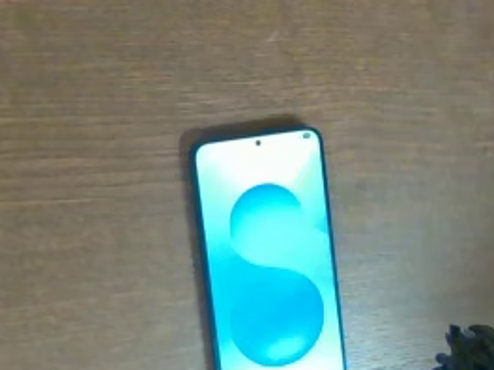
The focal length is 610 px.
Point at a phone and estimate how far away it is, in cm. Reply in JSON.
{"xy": [259, 174], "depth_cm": 33.0}
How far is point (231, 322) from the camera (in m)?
0.326
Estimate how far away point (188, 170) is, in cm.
33.2
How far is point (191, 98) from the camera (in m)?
0.332
